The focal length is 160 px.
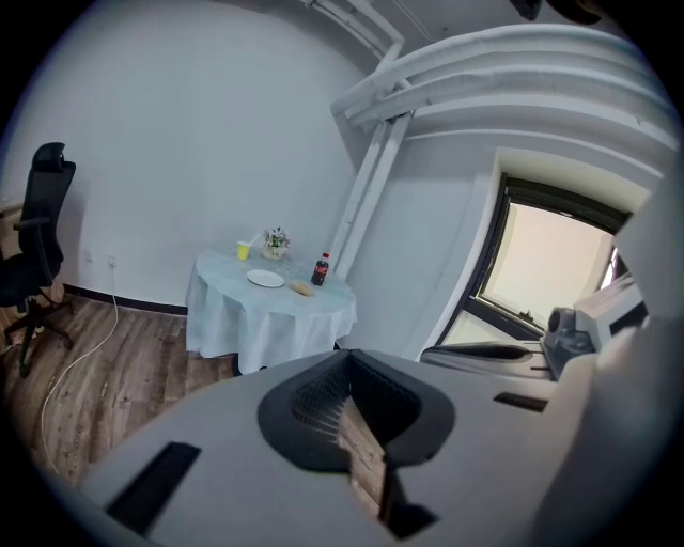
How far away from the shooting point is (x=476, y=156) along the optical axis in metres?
0.659

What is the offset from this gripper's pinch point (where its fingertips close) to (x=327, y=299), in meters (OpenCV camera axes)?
(-0.078, 0.060, 0.552)

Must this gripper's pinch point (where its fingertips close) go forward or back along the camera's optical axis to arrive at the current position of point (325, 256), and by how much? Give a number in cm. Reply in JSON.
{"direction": "forward", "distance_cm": 64.8}

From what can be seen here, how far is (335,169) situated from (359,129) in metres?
0.496

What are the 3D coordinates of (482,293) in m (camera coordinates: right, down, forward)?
(1.063, 0.160, 1.015)

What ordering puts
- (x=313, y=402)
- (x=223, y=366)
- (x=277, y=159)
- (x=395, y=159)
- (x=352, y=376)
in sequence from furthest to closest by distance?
(x=395, y=159)
(x=277, y=159)
(x=223, y=366)
(x=352, y=376)
(x=313, y=402)

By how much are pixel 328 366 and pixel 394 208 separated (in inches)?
46.74

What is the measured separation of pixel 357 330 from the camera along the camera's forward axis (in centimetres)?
117.3

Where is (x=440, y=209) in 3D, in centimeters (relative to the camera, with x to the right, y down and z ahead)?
(56.2, -36.6, 82.5)

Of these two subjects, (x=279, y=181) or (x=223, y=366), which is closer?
(x=223, y=366)

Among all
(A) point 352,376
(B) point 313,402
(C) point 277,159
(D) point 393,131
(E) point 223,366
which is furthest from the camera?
(C) point 277,159

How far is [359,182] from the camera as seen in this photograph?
1.088 meters

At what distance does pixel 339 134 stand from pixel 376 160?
507 millimetres

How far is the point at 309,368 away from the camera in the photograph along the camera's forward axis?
8.2cm

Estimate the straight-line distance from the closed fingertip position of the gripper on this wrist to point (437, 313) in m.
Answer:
0.820

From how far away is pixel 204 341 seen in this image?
0.430 m

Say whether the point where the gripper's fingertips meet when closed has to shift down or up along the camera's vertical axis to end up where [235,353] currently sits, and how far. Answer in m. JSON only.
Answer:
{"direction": "down", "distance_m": 0.240}

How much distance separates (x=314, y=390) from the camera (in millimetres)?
67

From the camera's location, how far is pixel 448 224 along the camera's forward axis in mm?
783

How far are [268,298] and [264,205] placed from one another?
904mm

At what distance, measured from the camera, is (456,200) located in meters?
0.753

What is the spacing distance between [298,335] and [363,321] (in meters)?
0.725

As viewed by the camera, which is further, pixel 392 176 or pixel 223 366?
pixel 392 176

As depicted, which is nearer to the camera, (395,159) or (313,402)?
(313,402)

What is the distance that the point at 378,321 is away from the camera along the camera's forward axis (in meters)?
1.040

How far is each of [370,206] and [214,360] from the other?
4.686 ft

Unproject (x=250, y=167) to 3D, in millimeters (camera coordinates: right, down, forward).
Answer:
(-659, -743, 924)
